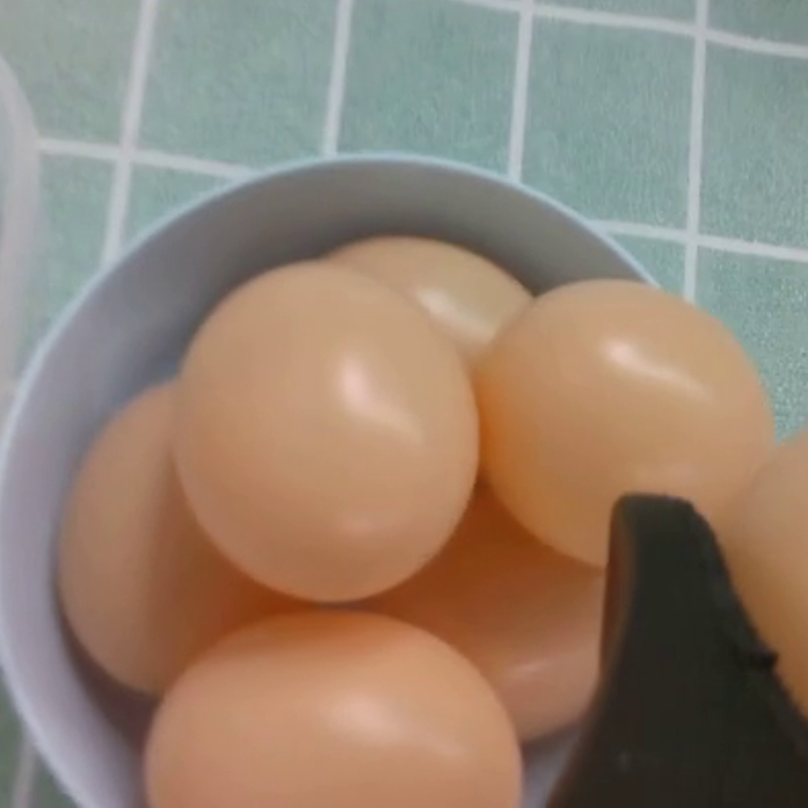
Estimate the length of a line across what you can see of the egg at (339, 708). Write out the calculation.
True size ≈ 4.8 cm
Endpoints: (160, 708), (501, 708)
Size in the image = 501 - 160 = 341 px
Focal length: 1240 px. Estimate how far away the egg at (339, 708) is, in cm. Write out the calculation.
Depth = focal length × true size / size in the image = 1240 × 4.8 / 341 = 17.5 cm
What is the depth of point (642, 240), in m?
0.260
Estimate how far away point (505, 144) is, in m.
0.260
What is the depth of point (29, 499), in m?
0.192
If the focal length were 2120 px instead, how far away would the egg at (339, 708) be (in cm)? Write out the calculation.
Depth = focal length × true size / size in the image = 2120 × 4.8 / 341 = 29.8 cm
